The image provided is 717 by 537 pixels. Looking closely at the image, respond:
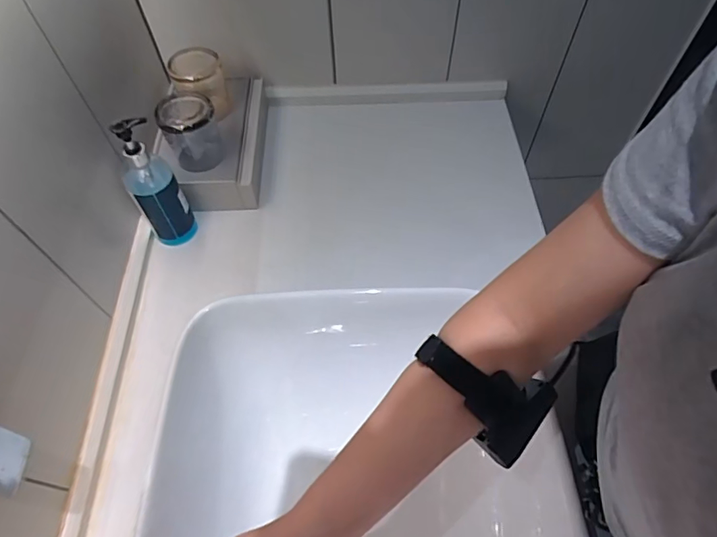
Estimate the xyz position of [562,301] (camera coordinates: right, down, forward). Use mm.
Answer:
(121, 19, 283)

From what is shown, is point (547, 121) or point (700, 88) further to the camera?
point (547, 121)

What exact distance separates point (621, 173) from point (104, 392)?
1.875ft

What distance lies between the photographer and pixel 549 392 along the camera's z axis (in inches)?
14.53

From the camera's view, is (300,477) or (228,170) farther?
(228,170)

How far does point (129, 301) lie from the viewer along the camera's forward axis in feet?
2.10

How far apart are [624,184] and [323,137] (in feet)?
2.48

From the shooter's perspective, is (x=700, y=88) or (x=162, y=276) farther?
(x=162, y=276)

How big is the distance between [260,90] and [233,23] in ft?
0.38

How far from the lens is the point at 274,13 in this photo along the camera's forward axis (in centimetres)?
81.2

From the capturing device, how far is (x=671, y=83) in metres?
0.85

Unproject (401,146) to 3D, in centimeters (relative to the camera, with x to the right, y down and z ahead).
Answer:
(8.5, -24.1, 94.3)

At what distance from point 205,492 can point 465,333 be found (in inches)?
12.39

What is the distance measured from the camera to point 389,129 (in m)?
0.93

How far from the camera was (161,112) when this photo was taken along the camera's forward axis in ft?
2.11

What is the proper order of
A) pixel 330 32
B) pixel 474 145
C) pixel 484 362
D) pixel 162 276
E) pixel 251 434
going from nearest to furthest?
pixel 484 362 → pixel 251 434 → pixel 162 276 → pixel 330 32 → pixel 474 145

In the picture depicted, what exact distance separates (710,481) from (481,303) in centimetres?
16.8

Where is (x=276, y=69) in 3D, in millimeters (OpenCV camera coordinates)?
(-155, -377, 901)

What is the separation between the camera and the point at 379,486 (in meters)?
0.33

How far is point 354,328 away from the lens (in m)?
0.56

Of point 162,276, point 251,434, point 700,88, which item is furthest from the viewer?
point 162,276

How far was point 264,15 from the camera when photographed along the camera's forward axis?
2.671 feet

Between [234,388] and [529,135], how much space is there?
2.656 ft
